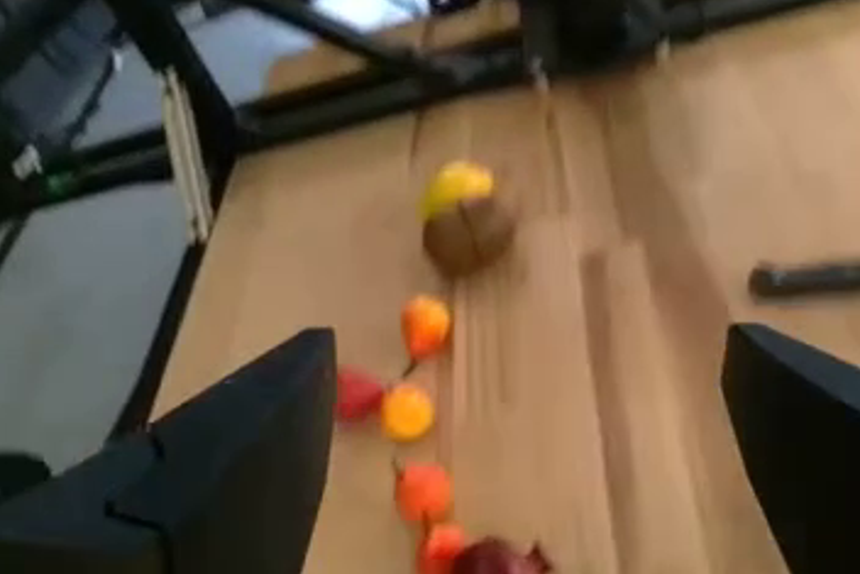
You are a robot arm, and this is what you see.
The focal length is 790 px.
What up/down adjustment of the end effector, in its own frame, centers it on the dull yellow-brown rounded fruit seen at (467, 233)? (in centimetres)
14.5 down
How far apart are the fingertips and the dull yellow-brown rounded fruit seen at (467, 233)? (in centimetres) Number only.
43.5
